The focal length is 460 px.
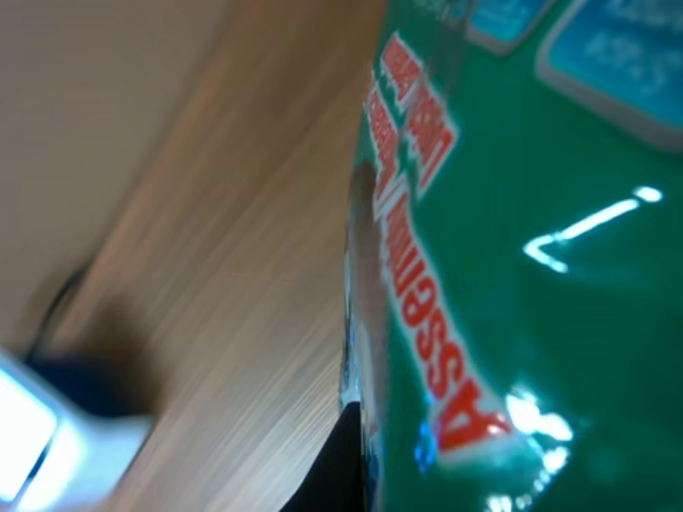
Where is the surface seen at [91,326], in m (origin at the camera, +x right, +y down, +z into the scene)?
(-0.223, 0.063, 0.434)

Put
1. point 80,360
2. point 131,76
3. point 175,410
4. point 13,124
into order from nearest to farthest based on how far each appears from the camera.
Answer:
point 13,124 < point 131,76 < point 175,410 < point 80,360

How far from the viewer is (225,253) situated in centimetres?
35.9

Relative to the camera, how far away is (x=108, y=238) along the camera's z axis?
42.5 cm

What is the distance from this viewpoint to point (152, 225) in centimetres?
39.9

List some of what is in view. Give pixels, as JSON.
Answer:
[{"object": "green bag", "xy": [613, 285]}]

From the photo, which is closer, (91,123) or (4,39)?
(4,39)

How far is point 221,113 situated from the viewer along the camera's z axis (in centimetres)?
36.8

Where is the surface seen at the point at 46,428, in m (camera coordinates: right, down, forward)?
(-0.212, 0.125, 0.352)

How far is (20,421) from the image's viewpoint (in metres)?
0.356

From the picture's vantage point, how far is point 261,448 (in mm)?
335

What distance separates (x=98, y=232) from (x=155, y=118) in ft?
0.377

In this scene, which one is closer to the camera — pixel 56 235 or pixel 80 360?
pixel 56 235

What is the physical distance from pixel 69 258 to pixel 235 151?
0.593 feet

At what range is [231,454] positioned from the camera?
0.348 metres

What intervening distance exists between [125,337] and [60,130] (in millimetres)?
175

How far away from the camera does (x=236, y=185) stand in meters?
0.357

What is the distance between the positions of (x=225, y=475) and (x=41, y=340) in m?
0.231
